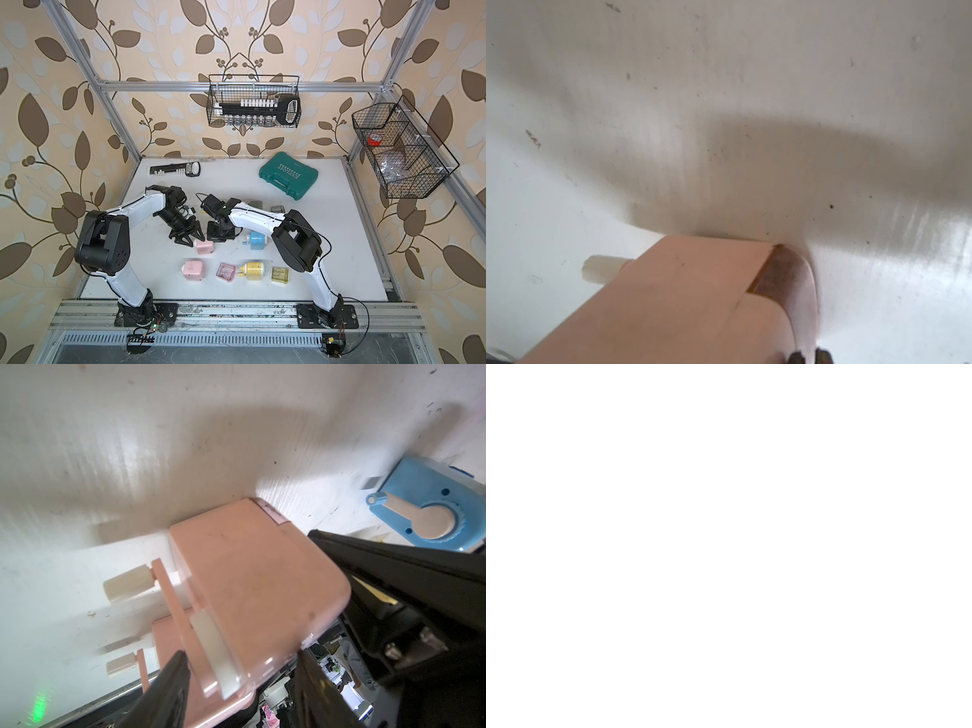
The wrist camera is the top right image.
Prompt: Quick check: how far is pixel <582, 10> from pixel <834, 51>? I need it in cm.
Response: ~9.0 cm

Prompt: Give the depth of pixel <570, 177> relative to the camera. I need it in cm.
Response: ~16.6 cm

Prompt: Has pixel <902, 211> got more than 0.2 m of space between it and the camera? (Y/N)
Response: N

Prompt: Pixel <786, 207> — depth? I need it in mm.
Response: ~114 mm

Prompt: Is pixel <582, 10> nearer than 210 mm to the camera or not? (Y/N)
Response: Y

